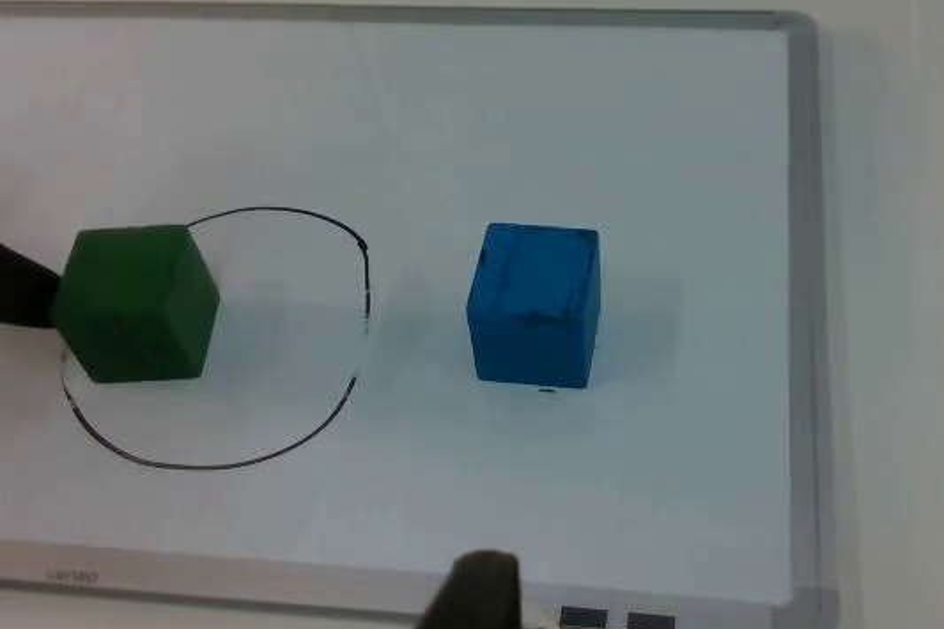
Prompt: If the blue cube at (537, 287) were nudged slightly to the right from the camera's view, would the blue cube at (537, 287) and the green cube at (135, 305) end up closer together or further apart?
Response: Further apart.

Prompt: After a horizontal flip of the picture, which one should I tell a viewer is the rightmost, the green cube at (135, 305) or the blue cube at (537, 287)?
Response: The green cube.

